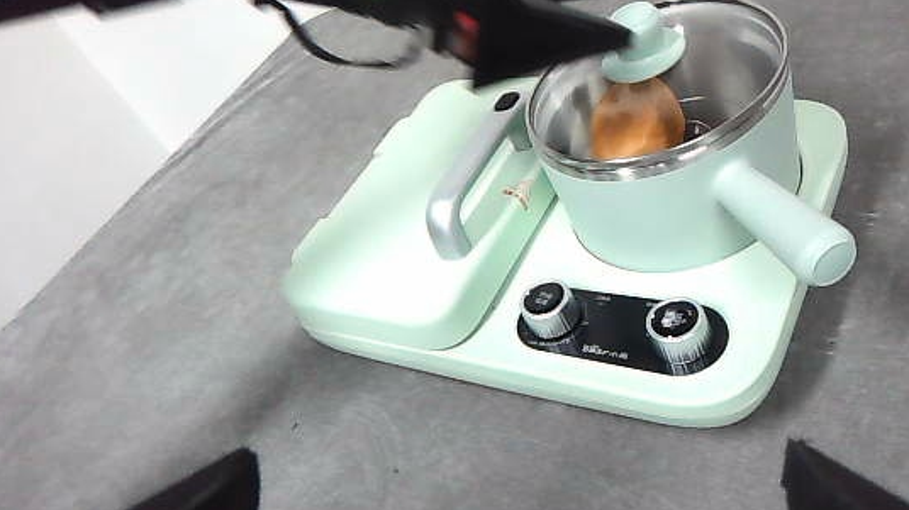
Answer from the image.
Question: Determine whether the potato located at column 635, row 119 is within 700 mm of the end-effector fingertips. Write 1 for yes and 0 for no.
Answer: 1

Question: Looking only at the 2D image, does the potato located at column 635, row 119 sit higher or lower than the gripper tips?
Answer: higher

